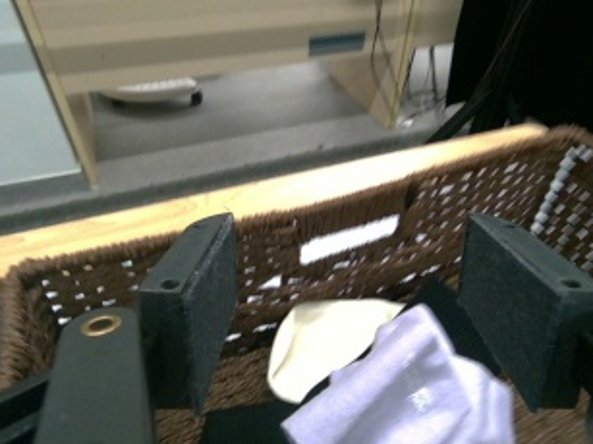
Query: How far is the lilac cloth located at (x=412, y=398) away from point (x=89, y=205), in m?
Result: approximately 1.400 meters
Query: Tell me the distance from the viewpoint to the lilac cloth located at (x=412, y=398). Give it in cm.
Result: approximately 20.7 centimeters
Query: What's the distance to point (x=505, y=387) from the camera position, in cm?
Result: approximately 24.6 centimeters
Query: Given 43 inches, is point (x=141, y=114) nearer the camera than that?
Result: no
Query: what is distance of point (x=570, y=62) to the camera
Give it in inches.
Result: approximately 47.1 inches
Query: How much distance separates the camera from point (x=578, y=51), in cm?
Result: approximately 116.6 centimeters
